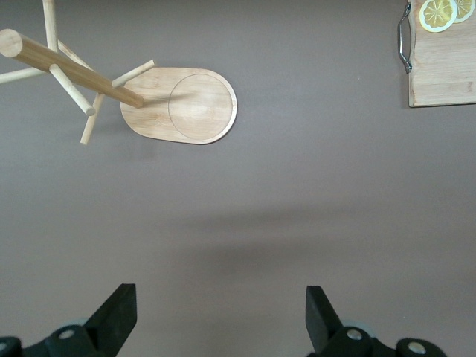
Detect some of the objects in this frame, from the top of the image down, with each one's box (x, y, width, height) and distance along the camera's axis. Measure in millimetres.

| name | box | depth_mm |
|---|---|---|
| wooden mug tree | [0, 0, 237, 144] | 532 |
| wooden cutting board | [408, 0, 68, 106] | 492 |

